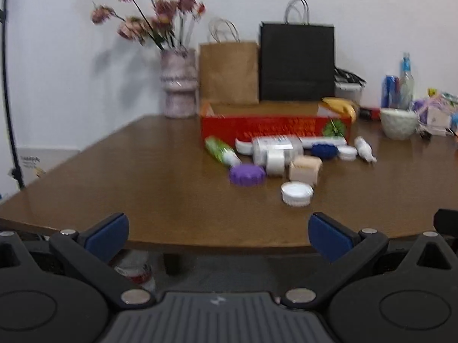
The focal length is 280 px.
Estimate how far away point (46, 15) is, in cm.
98.4
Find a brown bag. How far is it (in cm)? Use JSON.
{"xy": [228, 77], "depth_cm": 94.1}
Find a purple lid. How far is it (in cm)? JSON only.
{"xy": [247, 175], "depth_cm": 40.7}
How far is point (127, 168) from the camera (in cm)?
48.7
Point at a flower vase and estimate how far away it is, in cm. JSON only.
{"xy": [179, 90], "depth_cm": 91.8}
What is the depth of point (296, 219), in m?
0.313
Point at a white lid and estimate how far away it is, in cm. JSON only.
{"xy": [297, 194], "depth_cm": 34.1}
